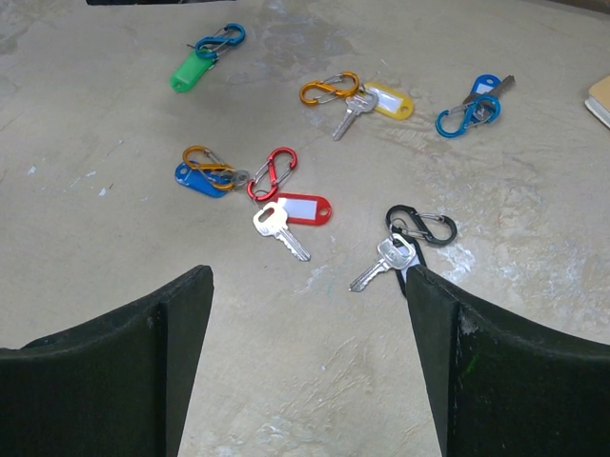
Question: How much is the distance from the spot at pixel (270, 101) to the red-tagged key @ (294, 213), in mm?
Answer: distance from the spot at pixel (270, 101) to the red-tagged key @ (294, 213) is roughly 108 mm

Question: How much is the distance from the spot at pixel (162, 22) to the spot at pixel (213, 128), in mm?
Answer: distance from the spot at pixel (162, 22) to the spot at pixel (213, 128) is roughly 138 mm

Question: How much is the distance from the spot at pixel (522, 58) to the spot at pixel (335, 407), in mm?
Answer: distance from the spot at pixel (522, 58) to the spot at pixel (335, 407) is roughly 319 mm

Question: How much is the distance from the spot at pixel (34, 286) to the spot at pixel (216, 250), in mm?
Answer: distance from the spot at pixel (34, 286) to the spot at pixel (216, 250) is roughly 143 mm

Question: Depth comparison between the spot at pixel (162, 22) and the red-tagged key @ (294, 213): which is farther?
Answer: Of the spot at pixel (162, 22) and the red-tagged key @ (294, 213), the one sitting further away is the spot at pixel (162, 22).

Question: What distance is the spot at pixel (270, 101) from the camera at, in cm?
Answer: Measured from the camera, the spot at pixel (270, 101) is 32.1 cm away.

